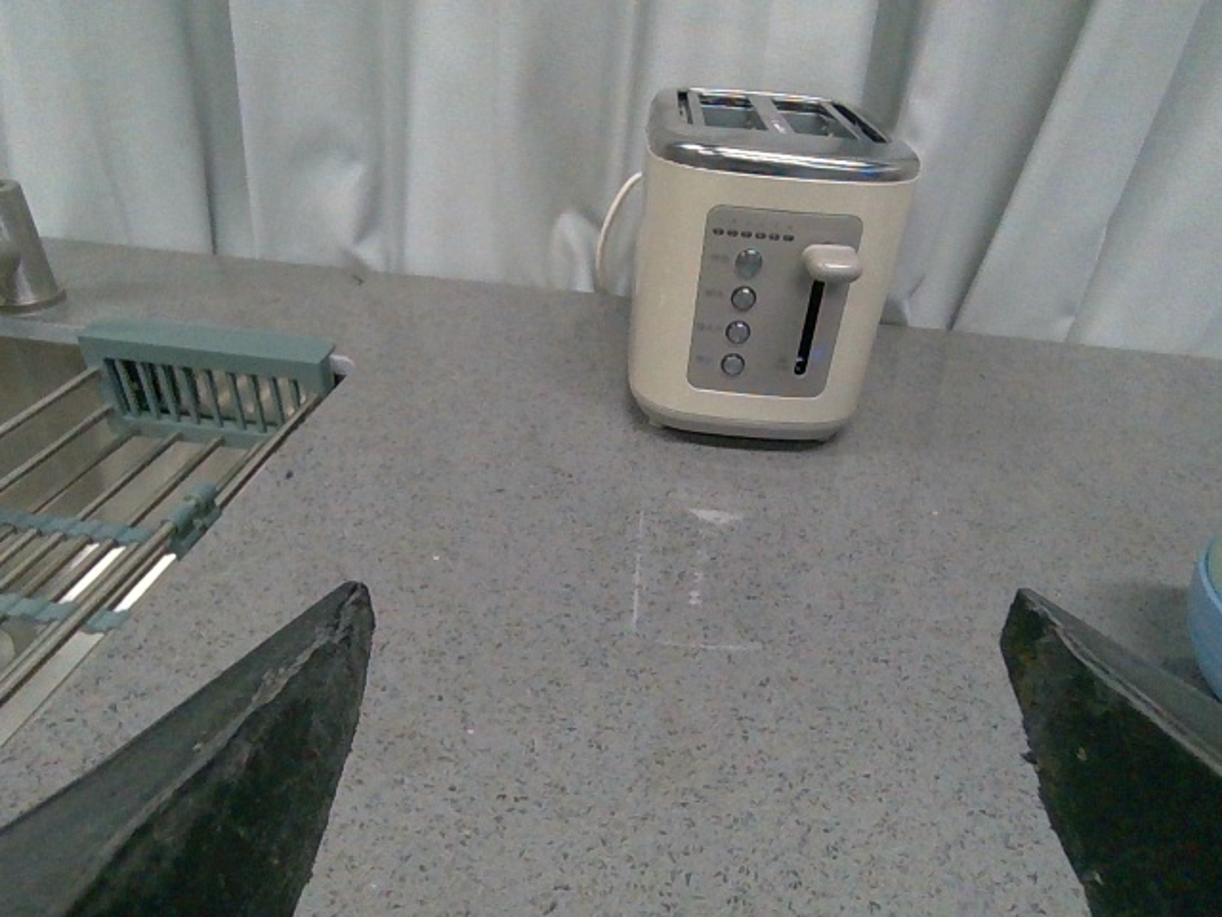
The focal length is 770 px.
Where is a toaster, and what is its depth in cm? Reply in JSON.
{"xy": [778, 195], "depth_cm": 40.2}
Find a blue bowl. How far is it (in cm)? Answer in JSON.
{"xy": [1203, 597], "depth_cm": 32.9}
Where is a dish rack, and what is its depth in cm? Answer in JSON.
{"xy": [146, 444], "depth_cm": 62.7}
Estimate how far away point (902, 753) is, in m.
0.307
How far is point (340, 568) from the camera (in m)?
0.384
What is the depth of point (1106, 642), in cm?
8.5
